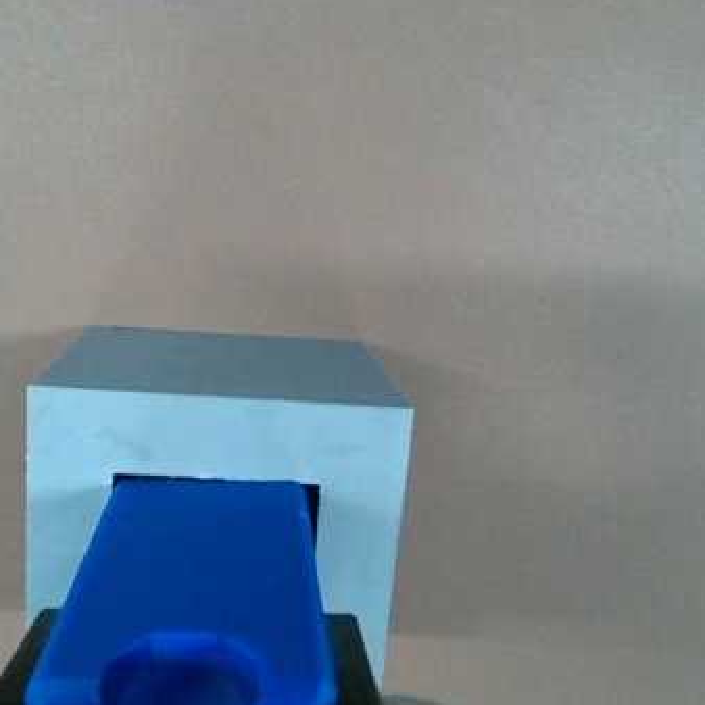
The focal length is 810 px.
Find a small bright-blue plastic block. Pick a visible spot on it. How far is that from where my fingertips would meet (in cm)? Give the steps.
Where the fingertips would meet: pixel (209, 636), depth ≈ 15.5 cm
Small bright-blue plastic block: pixel (182, 693), depth ≈ 13.1 cm
Ahead = object depth - fingertip depth = 13.1 - 15.5 = -2.4 cm
Right of the fingertips ≈ -0.3 cm
Down from the fingertips ≈ 0.1 cm
Straight-line distance = sqrt(ahead^2 + right^2 + down^2) = sqrt((-2.4)^2 + (-0.3)^2 + 0.1^2) = 2.4 cm
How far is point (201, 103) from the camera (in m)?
0.25
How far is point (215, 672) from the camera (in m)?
0.13
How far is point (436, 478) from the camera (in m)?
0.28
